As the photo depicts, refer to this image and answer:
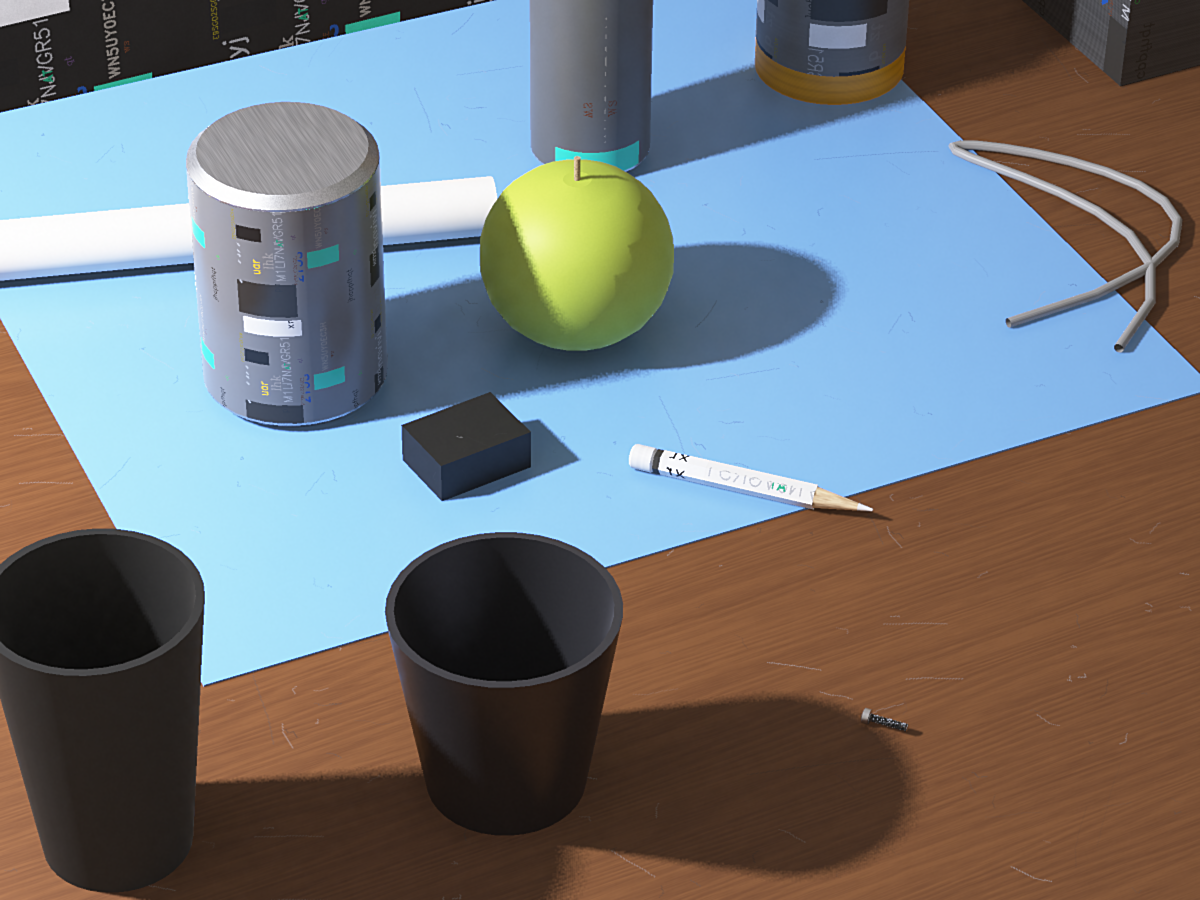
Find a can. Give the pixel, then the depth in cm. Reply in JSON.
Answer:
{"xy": [288, 263], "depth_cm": 125.5}

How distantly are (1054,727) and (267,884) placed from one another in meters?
0.285

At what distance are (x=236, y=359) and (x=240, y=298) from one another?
31 millimetres

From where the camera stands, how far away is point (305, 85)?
1.510m

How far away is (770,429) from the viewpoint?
131.0 cm

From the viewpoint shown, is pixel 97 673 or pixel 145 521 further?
pixel 145 521

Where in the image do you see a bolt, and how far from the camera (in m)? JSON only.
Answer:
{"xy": [882, 720], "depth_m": 1.173}

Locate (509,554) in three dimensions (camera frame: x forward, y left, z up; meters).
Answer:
(1.137, 0.031, -0.036)

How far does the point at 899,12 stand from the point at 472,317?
0.264 metres

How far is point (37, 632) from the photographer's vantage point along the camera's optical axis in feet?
3.598

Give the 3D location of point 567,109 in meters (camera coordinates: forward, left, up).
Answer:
(1.425, 0.014, 0.147)

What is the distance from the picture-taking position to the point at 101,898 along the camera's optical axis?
1106 millimetres

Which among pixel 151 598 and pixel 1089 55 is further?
pixel 1089 55

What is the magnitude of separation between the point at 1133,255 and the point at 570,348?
25.5 centimetres

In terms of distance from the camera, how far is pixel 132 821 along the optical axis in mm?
1086

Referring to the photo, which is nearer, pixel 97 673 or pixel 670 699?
pixel 97 673

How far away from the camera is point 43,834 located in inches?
43.45

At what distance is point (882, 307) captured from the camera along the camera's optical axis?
137.7 cm

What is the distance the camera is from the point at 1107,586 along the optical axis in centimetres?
123.8
